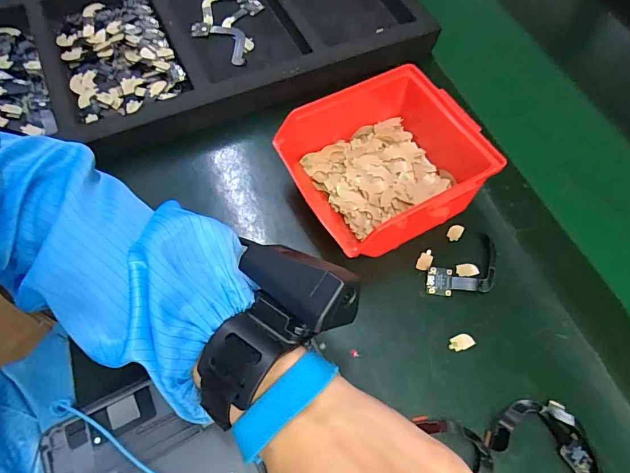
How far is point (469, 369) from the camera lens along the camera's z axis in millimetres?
286

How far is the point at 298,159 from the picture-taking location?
1.130ft

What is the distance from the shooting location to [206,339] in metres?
0.21

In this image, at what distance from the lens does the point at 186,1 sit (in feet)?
1.47

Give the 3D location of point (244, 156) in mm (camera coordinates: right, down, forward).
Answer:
(-65, -73, 369)

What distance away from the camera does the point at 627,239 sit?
34.8 cm

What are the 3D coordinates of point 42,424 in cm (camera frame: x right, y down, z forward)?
(-26.4, 18.2, 39.0)

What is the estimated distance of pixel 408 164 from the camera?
35.3 centimetres

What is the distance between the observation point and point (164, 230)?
22.4cm

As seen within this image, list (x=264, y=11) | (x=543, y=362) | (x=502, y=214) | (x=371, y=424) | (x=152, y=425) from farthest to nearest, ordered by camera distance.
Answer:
(x=264, y=11)
(x=502, y=214)
(x=543, y=362)
(x=152, y=425)
(x=371, y=424)

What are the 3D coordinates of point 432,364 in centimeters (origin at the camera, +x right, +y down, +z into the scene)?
(8.4, 9.1, 28.8)

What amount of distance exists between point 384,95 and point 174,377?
26.6 cm

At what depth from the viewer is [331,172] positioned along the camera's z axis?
346 millimetres

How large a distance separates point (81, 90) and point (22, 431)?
326mm

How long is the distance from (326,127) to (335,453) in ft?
0.80

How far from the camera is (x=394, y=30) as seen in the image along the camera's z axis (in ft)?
1.32

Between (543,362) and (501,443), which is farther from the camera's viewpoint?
(543,362)

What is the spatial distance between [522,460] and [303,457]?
163mm

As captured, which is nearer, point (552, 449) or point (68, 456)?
point (68, 456)

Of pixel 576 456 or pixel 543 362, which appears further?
pixel 543 362

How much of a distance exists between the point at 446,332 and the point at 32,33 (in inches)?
18.82

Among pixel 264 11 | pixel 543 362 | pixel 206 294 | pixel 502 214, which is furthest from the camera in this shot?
pixel 264 11

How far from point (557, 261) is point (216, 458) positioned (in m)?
0.29
